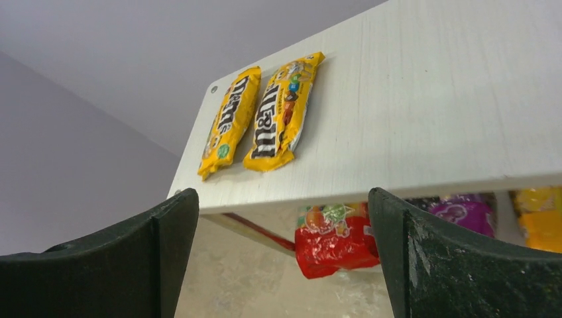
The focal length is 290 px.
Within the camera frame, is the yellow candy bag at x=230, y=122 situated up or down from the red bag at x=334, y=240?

Up

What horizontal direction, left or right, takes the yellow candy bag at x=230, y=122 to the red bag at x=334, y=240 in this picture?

Right

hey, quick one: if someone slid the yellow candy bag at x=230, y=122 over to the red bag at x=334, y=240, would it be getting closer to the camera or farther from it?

Farther

